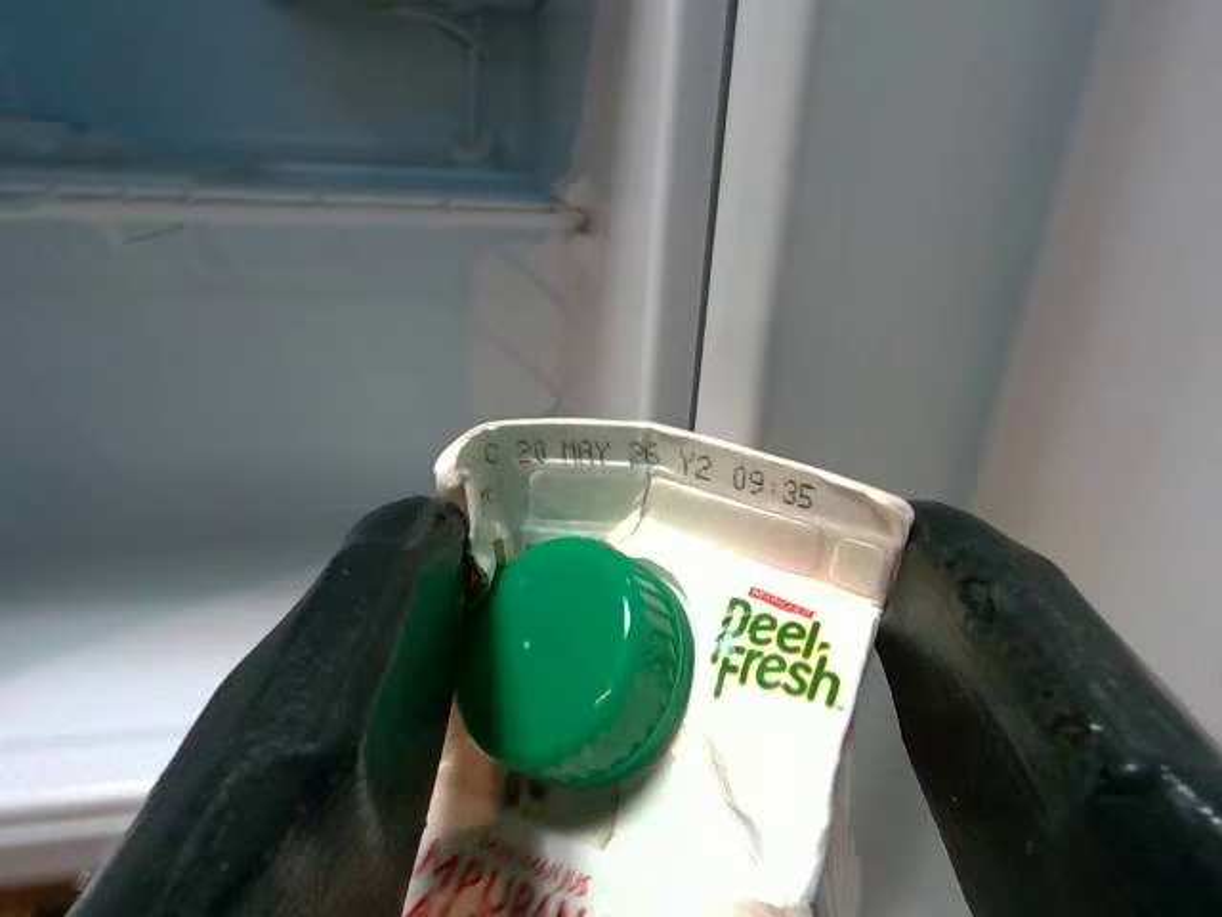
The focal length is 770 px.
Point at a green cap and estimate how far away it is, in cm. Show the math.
Position in the image: (571, 661)
Edges: (532, 779), (624, 555)
Size in the image = √((624 - 532)² + (779 - 555)²) = 242 px
True size ≈ 2.6 cm
Distance from the camera = focal length × true size / size in the image = 770 × 2.6 / 242 = 8.3 cm
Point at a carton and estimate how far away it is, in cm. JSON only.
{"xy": [736, 696], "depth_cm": 9.0}
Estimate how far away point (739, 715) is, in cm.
8.9
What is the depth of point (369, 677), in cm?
6.3
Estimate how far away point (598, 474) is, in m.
0.10
